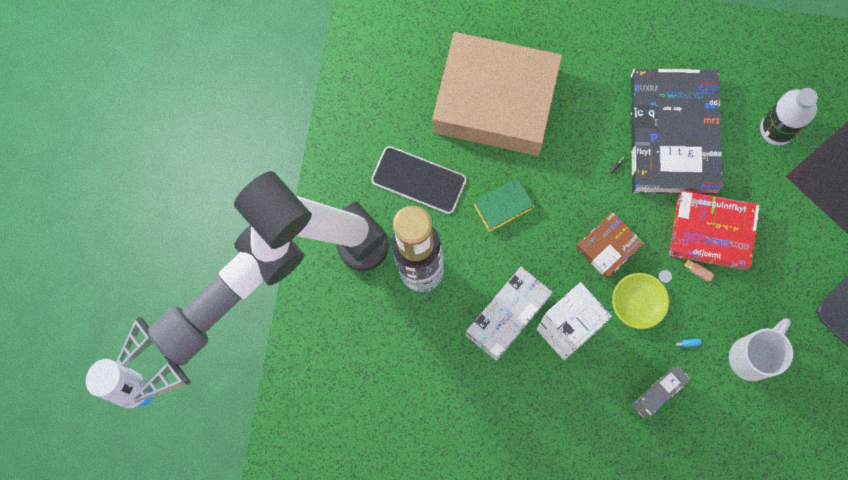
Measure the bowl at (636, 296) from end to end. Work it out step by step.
True span ≈ 9.2 cm
Opposite edges: (620, 281), (660, 320)
Span in pixels = sqrt((660 - 620)^2 + (320 - 281)^2) = 56 px
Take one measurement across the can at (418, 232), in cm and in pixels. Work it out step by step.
True span ≈ 5.1 cm
Opposite edges: (395, 235), (432, 231)
Span in pixels = sqrt((432 - 395)^2 + (235 - 231)^2) = 37 px
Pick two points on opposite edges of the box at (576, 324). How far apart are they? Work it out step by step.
True span ≈ 6.8 cm
Opposite edges: (557, 304), (588, 338)
Span in pixels = sqrt((588 - 557)^2 + (338 - 304)^2) = 46 px
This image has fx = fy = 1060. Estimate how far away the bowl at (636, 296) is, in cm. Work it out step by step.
Depth = focal length * true span / span in pixels = 1060 * 9.2 / 56 = 174.1 cm
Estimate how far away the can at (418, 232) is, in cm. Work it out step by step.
Depth = focal length * true span / span in pixels = 1060 * 5.1 / 37 = 146.1 cm
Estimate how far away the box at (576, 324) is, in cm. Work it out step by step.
Depth = focal length * true span / span in pixels = 1060 * 6.8 / 46 = 156.7 cm
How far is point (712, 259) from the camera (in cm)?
175.9
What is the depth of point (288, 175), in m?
2.467
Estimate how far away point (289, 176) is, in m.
2.467
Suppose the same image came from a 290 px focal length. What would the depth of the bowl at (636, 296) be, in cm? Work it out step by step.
Depth = focal length * true span / span in pixels = 290 * 9.2 / 56 = 47.6 cm
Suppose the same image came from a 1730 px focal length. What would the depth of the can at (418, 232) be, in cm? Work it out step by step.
Depth = focal length * true span / span in pixels = 1730 * 5.1 / 37 = 238.5 cm
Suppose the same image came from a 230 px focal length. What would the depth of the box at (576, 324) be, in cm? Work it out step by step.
Depth = focal length * true span / span in pixels = 230 * 6.8 / 46 = 34.0 cm
